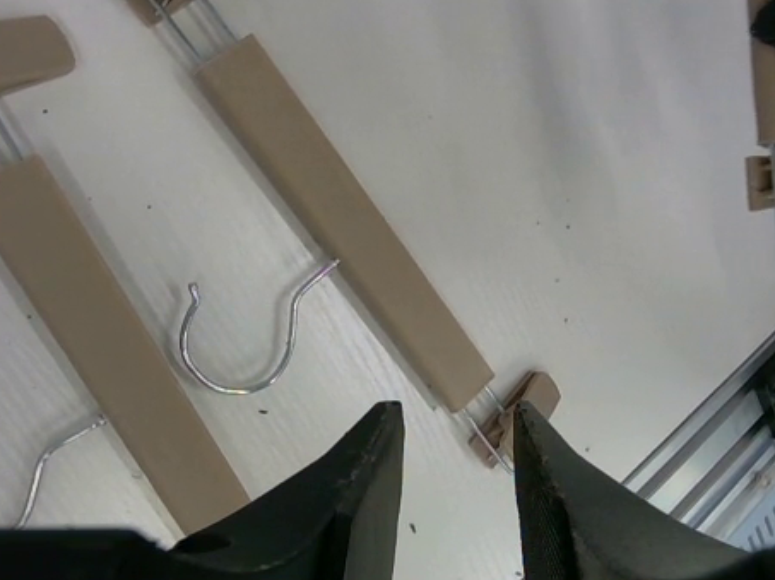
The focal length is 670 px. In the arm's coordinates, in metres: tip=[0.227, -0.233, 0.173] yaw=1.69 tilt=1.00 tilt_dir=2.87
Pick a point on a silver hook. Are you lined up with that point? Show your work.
Silver hook: at (100, 421)
Going straight down, the gripper lands at: (265, 384)
Error right in the image ~ -0.064 m
Error up in the image ~ -0.012 m
Image right, in the arm's axes = (cos(yaw), sin(yaw)) = (cos(1.69), sin(1.69)) = (-0.119, 0.993)
Image up, in the arm's axes = (-sin(yaw), cos(yaw)) = (-0.993, -0.119)
Move = error right * image right + error up * image up = -0.064 * (-0.119, 0.993) + (-0.012) * (-0.993, -0.119) = (0.020, -0.062) m
Goal = tip + move = (0.227, -0.233) + (0.020, -0.062) = (0.247, -0.295) m
Distance to move = sqrt(0.020**2 + (-0.062)**2) = 0.065 m
Lined up (within 0.02 m)? 0.065 >= 0.02, so no
